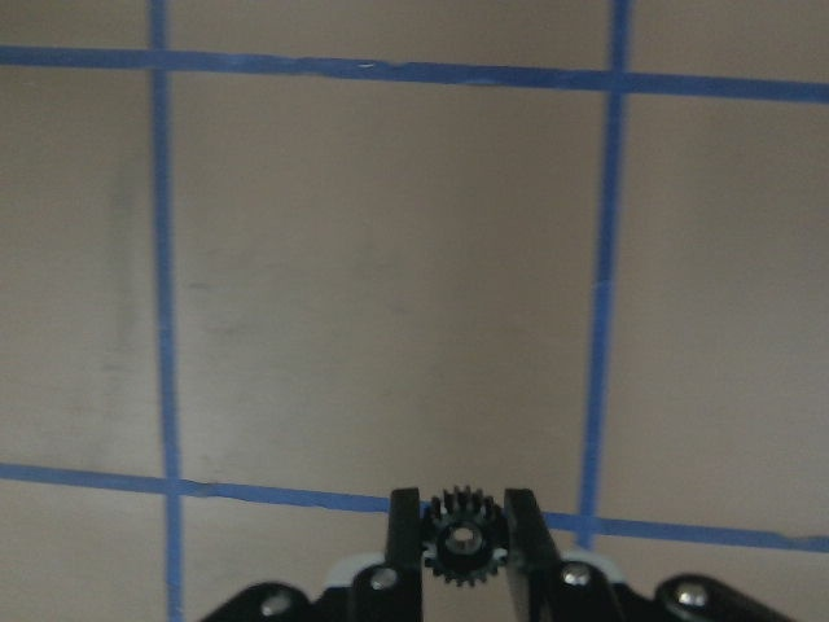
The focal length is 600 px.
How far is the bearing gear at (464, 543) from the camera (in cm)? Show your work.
True size ≈ 2.2 cm
Edges: (464, 489), (464, 582)
Apparent size = 582 - 489 = 93 px
Depth = focal length * true size / apparent size = 600 * 2.2 / 93 = 14.2 cm
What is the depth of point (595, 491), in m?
0.333
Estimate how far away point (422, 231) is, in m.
0.317
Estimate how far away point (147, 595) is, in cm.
36.2
